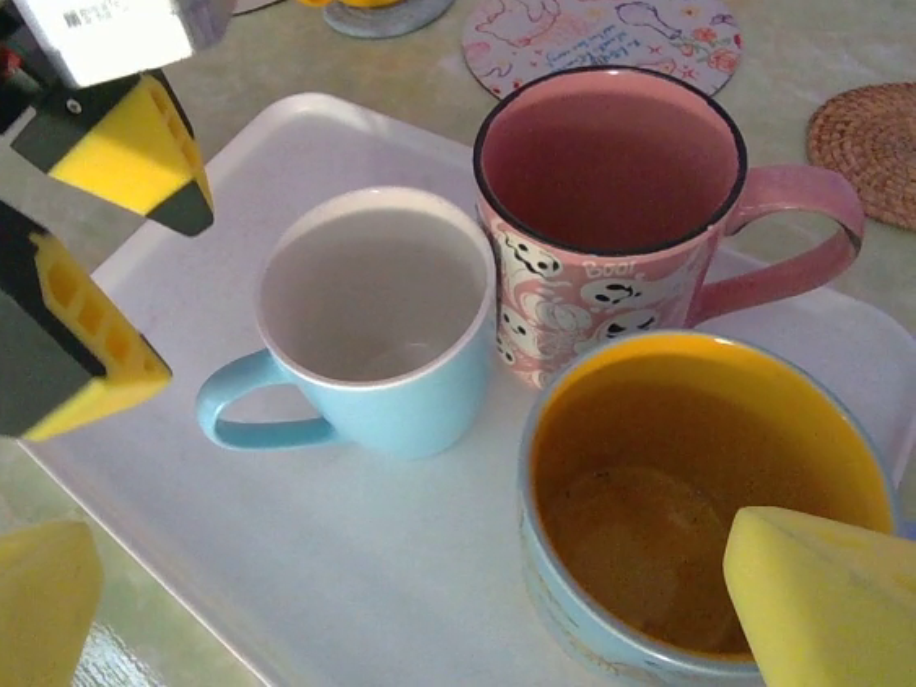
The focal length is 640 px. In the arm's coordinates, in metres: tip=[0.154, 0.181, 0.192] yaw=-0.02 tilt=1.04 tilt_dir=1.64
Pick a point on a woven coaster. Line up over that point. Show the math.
Woven coaster: at (863, 129)
Spot straight below the gripper: (489, 656)
Offset right in the image ≈ 0.227 m
Offset up in the image ≈ 0.242 m
Image right, in the arm's axes = (cos(yaw), sin(yaw)) = (cos(-0.02), sin(-0.02)) = (1.000, -0.020)
Image up, in the arm's axes = (-sin(yaw), cos(yaw)) = (0.020, 1.000)
Move = offset right · image right + offset up · image up = 0.227 · (1.000, -0.020) + 0.242 · (0.020, 1.000) = (0.232, 0.237) m
Goal = tip + move = (0.154, 0.181) + (0.232, 0.237) = (0.386, 0.418) m
Distance to move = √(0.232² + 0.237²) = 0.332 m
Already lined up (within 0.02 m)? 0.332 ≥ 0.02, so no
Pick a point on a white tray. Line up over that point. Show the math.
White tray: at (342, 565)
Spot straight below the gripper: (489, 656)
Offset right in the image ≈ -0.058 m
Offset up in the image ≈ 0.035 m
Image right, in the arm's axes = (cos(yaw), sin(yaw)) = (cos(-0.02), sin(-0.02)) = (1.000, -0.020)
Image up, in the arm's axes = (-sin(yaw), cos(yaw)) = (0.020, 1.000)
Move = offset right · image right + offset up · image up = -0.058 · (1.000, -0.020) + 0.035 · (0.020, 1.000) = (-0.057, 0.036) m
Goal = tip + move = (0.154, 0.181) + (-0.057, 0.036) = (0.097, 0.217) m
Distance to move = √((-0.057)² + 0.036²) = 0.067 m
Already lined up (within 0.02 m)? 0.067 ≥ 0.02, so no
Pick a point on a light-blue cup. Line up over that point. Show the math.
Light-blue cup: at (375, 308)
Spot straight below the gripper: (489, 656)
Offset right in the image ≈ -0.036 m
Offset up in the image ≈ 0.135 m
Image right, in the arm's axes = (cos(yaw), sin(yaw)) = (cos(-0.02), sin(-0.02)) = (1.000, -0.020)
Image up, in the arm's axes = (-sin(yaw), cos(yaw)) = (0.020, 1.000)
Move = offset right · image right + offset up · image up = -0.036 · (1.000, -0.020) + 0.135 · (0.020, 1.000) = (-0.033, 0.136) m
Goal = tip + move = (0.154, 0.181) + (-0.033, 0.136) = (0.121, 0.317) m
Distance to move = √((-0.033)² + 0.136²) = 0.140 m
Already lined up (within 0.02 m)? 0.140 ≥ 0.02, so no
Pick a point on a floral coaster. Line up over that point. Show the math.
Floral coaster: at (607, 10)
Spot straight below the gripper: (489, 656)
Offset right in the image ≈ 0.119 m
Offset up in the image ≈ 0.383 m
Image right, in the arm's axes = (cos(yaw), sin(yaw)) = (cos(-0.02), sin(-0.02)) = (1.000, -0.020)
Image up, in the arm's axes = (-sin(yaw), cos(yaw)) = (0.020, 1.000)
Move = offset right · image right + offset up · image up = 0.119 · (1.000, -0.020) + 0.383 · (0.020, 1.000) = (0.127, 0.381) m
Goal = tip + move = (0.154, 0.181) + (0.127, 0.381) = (0.281, 0.562) m
Distance to move = √(0.127² + 0.381²) = 0.402 m
Already lined up (within 0.02 m)? 0.402 ≥ 0.02, so no
